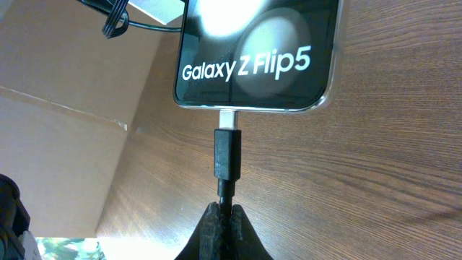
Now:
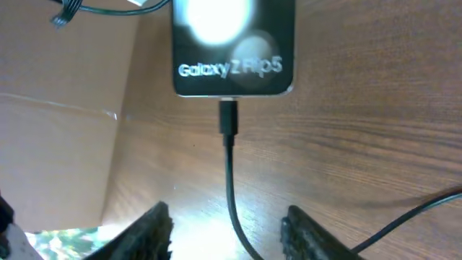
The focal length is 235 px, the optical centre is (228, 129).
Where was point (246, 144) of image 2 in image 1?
[263, 172]
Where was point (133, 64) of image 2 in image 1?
[150, 78]
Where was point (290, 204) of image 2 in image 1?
[309, 240]
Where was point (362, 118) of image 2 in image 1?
[391, 162]
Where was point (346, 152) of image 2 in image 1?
[373, 195]
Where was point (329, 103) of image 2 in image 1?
[356, 143]
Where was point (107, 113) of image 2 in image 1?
[118, 122]
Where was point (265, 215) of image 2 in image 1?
[281, 249]
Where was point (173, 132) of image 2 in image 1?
[186, 150]
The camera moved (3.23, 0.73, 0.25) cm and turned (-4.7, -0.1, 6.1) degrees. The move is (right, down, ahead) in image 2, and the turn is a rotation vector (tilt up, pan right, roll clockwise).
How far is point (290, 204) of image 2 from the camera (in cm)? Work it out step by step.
Match in image 1: (309, 240)
Lens distortion: small
Corrected for the turn = (309, 240) rotated by (4.7, 0.1, -6.1) degrees = (317, 209)
Parallax in x = 317 − 290 = 27 px
Pixels from centre = 317 − 228 = 89 px
Depth = (focal length × move right − pixels from centre × move ahead) ÷ parallax = (235 × 3.23 − 89 × 0.25) ÷ 27 = (759.05 − 22.25) ÷ 27 = 736.8 ÷ 27 = 27.3 cm
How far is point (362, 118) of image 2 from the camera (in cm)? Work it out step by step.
Match in image 1: (391, 162)
Lens distortion: small
Corrected for the turn = (391, 162) rotated by (4.7, 0.1, -6.1) degrees = (392, 125)
Parallax in x = 392 − 362 = 30 px
Pixels from centre = 392 − 228 = 164 px
Depth = (focal length × move right − pixels from centre × move ahead) ÷ parallax = (235 × 3.23 − 164 × 0.25) ÷ 30 = (759.05 − 41) ÷ 30 = 718.05 ÷ 30 = 23.9 cm
